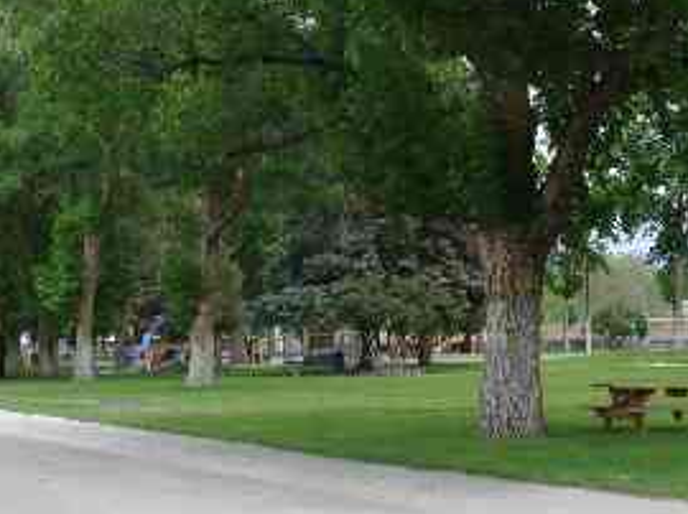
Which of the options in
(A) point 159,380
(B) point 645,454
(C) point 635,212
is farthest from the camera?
(A) point 159,380

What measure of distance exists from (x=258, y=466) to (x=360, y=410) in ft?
42.6

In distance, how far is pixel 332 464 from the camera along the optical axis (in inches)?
850

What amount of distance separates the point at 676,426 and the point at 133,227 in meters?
43.3

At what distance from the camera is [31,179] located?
65.3 m

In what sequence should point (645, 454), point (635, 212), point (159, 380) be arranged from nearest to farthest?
point (645, 454)
point (635, 212)
point (159, 380)

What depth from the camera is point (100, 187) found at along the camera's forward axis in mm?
62427

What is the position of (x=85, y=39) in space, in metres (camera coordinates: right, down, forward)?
(-3.89, -3.27, 24.78)

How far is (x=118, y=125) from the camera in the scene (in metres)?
26.6

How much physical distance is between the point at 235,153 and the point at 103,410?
11.1 meters

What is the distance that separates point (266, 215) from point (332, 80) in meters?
42.8

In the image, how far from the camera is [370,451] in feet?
74.8

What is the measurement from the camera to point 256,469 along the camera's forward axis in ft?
69.7

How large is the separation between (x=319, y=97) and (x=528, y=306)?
4539 mm

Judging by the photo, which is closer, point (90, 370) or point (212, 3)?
point (212, 3)

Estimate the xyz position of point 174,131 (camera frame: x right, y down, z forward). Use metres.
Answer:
(-2.66, -1.98, 26.02)

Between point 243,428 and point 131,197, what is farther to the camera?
point 131,197

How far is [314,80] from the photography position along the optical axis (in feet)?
81.8

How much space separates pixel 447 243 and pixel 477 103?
47.8m

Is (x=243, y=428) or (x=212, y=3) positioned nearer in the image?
(x=212, y=3)

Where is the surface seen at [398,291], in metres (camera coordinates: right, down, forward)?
(2.29, 1.43, 70.05)

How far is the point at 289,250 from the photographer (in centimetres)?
7217

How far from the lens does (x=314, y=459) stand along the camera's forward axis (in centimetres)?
2254
